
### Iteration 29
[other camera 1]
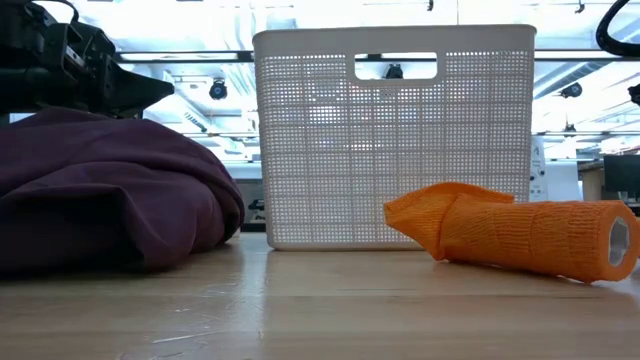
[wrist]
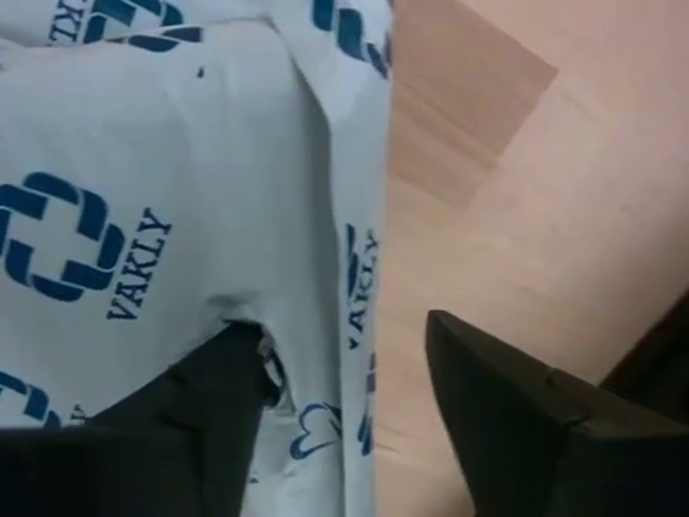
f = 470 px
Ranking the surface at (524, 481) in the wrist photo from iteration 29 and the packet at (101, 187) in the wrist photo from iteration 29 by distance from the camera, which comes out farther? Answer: the packet at (101, 187) in the wrist photo from iteration 29

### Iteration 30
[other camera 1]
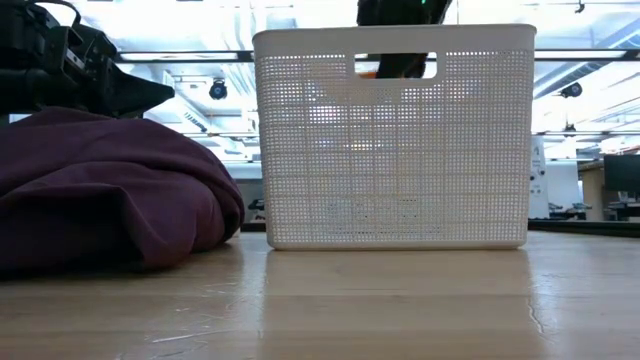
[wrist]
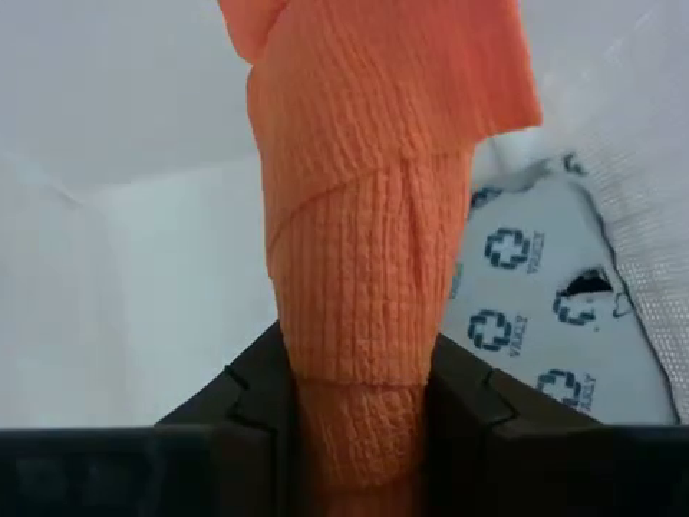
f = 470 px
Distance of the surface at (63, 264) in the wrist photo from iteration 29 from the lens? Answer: 0.096 m
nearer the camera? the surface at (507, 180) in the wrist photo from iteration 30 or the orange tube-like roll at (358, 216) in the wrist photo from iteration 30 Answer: the orange tube-like roll at (358, 216) in the wrist photo from iteration 30
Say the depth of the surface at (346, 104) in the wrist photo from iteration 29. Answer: 0.097 m
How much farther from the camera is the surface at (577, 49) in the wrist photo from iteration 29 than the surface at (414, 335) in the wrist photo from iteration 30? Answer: 0.049 m
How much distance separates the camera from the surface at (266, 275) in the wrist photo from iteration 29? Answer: 0.104 m
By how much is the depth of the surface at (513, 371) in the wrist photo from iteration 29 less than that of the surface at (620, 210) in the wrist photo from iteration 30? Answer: 0.211 m
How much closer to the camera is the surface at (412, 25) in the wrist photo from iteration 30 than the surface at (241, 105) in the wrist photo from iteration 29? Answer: 0.022 m
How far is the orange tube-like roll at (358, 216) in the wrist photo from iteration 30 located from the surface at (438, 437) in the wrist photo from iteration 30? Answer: 0.038 m
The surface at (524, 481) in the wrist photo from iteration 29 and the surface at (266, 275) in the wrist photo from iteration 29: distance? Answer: 0.063 m
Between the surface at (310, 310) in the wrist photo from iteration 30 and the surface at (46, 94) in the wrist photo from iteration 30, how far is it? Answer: 0.188 m
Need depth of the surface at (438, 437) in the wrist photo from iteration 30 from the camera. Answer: 0.075 m
